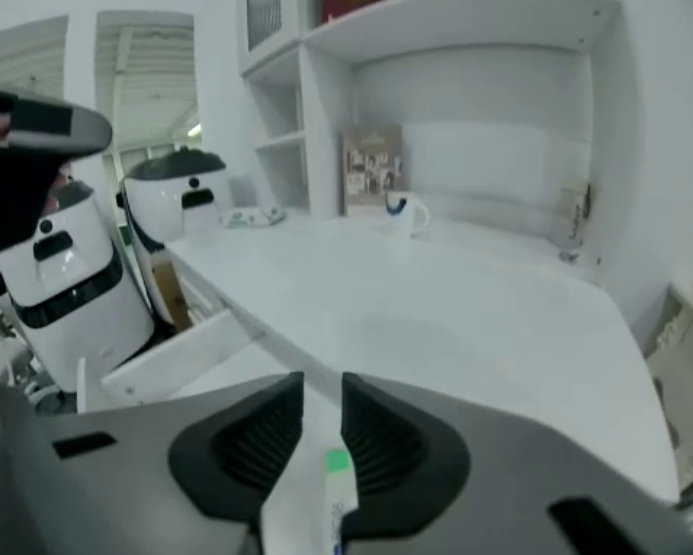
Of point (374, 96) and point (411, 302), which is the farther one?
point (374, 96)

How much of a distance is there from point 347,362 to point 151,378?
0.990 ft

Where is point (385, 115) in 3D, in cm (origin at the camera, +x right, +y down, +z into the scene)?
(13.9, -52.5, 61.3)

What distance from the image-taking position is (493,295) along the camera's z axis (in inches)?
11.24

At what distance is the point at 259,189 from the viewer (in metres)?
0.77

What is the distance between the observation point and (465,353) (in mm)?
203

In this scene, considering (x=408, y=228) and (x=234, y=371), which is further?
(x=408, y=228)

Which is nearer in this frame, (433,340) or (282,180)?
(433,340)

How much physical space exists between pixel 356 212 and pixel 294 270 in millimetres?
395

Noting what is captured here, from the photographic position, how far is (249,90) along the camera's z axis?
577 millimetres

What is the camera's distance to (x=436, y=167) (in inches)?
23.82

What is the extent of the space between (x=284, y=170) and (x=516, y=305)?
2.833 ft

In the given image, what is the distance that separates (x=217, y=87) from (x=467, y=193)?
167.2 cm

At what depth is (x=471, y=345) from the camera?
21.2 centimetres

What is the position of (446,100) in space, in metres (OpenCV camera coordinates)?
(0.300, -0.497, 0.499)

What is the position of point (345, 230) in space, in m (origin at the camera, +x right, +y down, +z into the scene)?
(-0.003, -0.124, 0.570)

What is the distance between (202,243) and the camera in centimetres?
52.5

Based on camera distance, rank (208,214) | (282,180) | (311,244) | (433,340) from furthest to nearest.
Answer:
(208,214) → (282,180) → (311,244) → (433,340)

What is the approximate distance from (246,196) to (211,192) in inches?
13.79

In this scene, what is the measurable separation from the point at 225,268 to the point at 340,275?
0.733 ft

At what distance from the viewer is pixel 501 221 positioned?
0.55 metres

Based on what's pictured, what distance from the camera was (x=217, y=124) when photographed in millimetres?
1188

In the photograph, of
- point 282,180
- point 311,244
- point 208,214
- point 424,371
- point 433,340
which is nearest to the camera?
point 424,371
